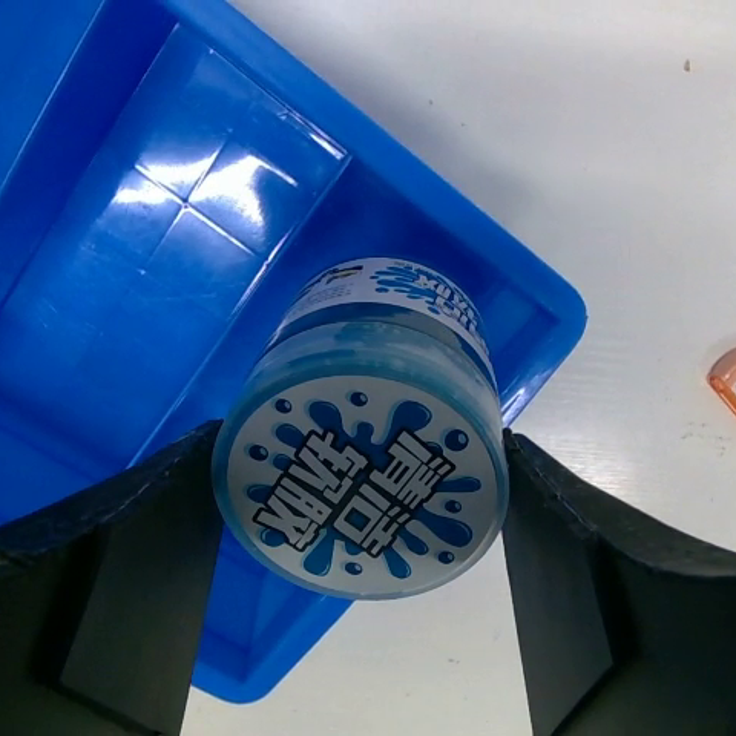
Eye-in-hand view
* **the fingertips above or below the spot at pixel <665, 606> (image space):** Above
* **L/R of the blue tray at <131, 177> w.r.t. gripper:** Left
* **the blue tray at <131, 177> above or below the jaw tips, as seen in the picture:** Above
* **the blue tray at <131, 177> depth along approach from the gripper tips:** 5 in
